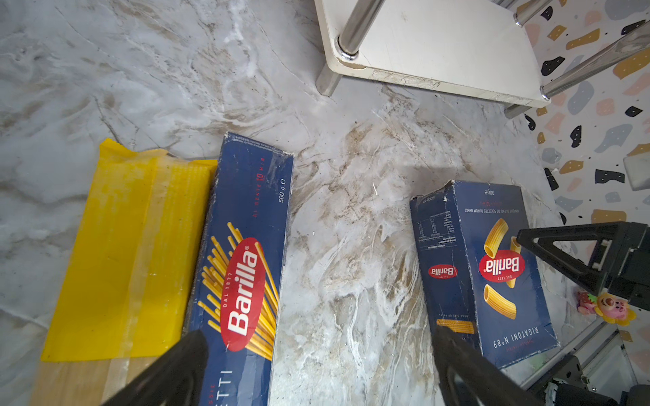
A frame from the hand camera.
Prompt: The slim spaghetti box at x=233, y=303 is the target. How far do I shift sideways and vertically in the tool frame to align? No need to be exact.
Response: It's 7 centimetres left and 6 centimetres down.

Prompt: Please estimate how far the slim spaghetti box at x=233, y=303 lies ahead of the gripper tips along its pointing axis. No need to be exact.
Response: 7 centimetres from the fingertips.

